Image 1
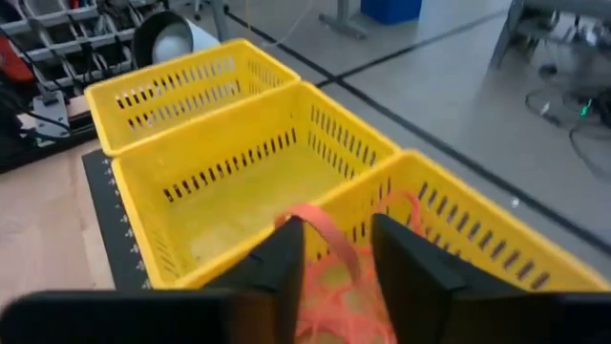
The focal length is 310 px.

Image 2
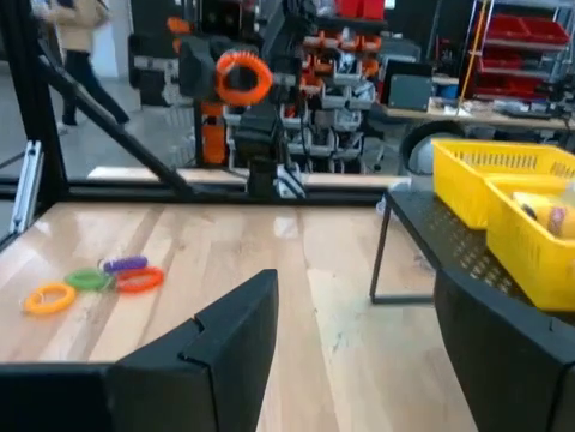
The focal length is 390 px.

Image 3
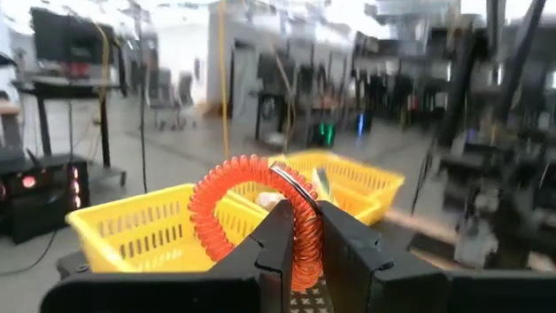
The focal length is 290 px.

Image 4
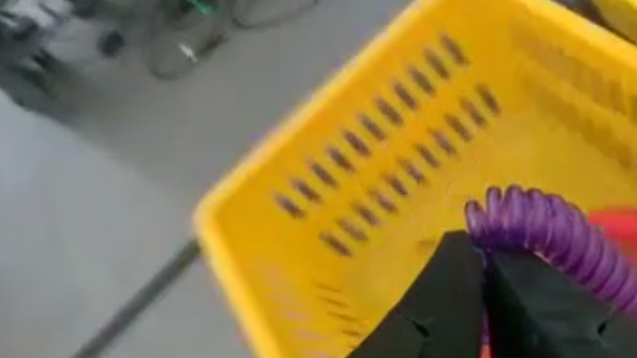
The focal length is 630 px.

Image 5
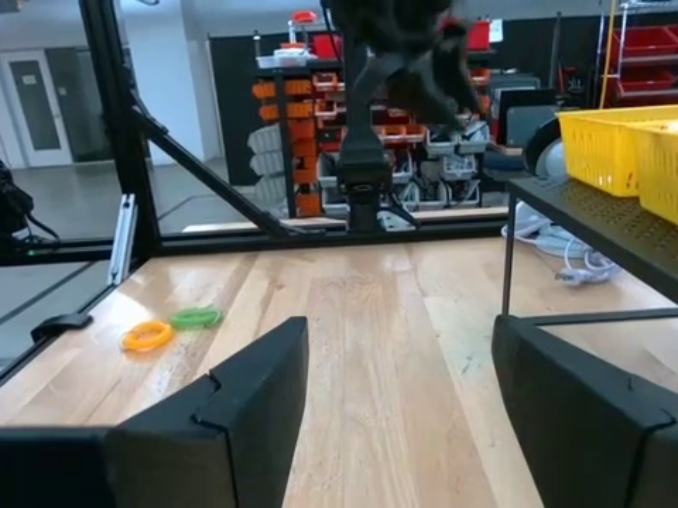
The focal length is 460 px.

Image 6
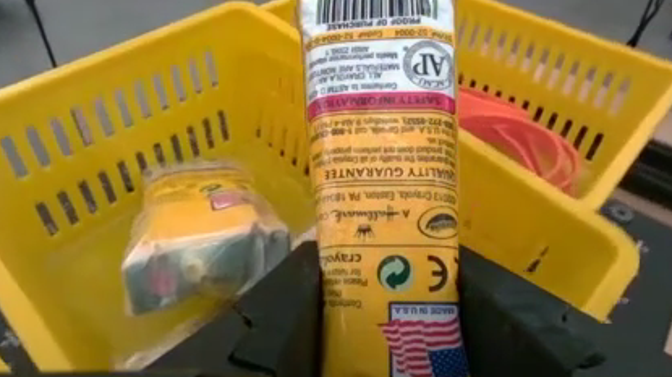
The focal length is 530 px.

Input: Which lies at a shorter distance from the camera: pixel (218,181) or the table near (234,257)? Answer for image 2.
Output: the table near (234,257)
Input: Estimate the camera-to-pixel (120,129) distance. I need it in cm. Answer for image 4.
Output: 239 centimeters
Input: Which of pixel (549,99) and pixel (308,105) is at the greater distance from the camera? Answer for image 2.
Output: pixel (549,99)
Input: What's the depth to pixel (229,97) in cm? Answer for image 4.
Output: 210 centimeters
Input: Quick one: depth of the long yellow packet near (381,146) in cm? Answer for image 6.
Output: 9 centimeters
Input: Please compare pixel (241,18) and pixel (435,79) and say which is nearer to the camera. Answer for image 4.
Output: pixel (435,79)
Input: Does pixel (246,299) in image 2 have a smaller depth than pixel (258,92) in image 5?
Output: yes
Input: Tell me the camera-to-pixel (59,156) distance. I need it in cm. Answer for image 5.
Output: 488 centimeters
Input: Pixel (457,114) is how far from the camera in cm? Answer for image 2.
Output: 220 centimeters
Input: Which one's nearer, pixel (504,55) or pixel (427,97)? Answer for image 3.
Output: pixel (504,55)
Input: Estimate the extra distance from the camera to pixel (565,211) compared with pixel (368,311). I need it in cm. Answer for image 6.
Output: 4 centimeters
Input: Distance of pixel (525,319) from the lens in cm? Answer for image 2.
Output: 7 centimeters
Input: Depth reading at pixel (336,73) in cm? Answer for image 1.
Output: 240 centimeters
